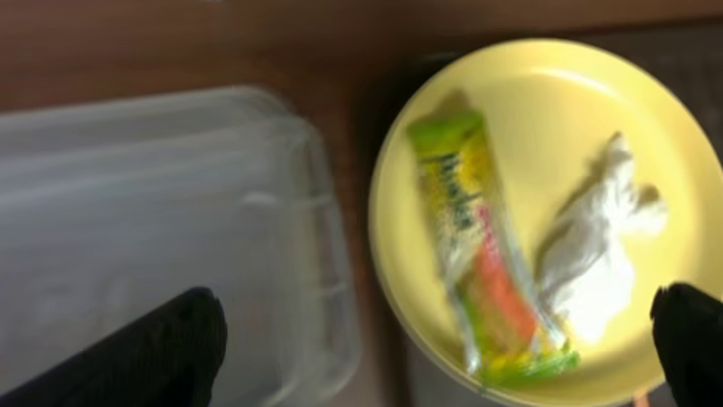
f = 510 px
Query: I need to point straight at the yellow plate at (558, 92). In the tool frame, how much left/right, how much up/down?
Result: 71 mm to the right, then 34 mm down
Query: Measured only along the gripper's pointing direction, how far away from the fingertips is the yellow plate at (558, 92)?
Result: approx. 199 mm
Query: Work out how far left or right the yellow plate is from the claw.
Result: 71 mm to the right
